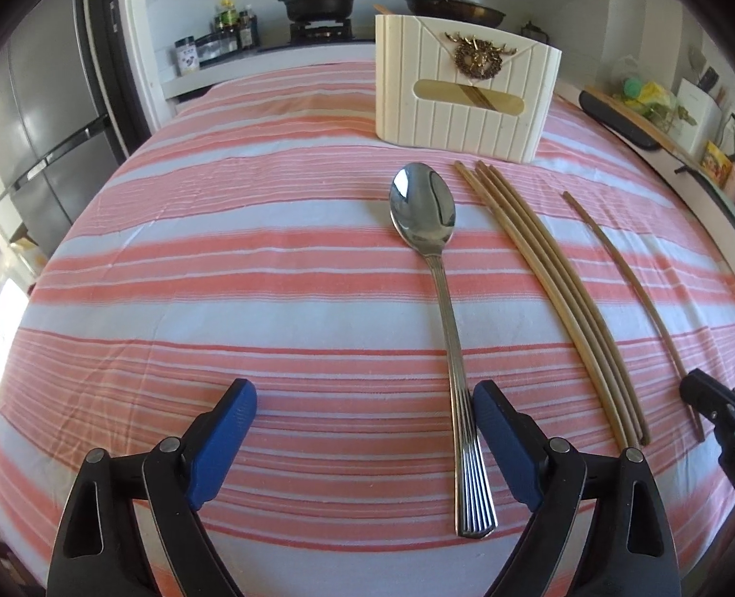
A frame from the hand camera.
Input: What is the depth value of point 335,55? [centimetres] No need to be exact. Say it as you would aloud.
Output: Fifty centimetres
Input: Measure how far point 335,55 and point 436,527 are from each other. [centimetres] No need to be exact. Say it as you would aloud.
Output: Seventy-six centimetres
Input: Who is nearer to the camera, point 514,181 or point 347,392?
Output: Point 347,392
Input: farther from camera: point 436,527 or point 601,324?
Output: Point 601,324
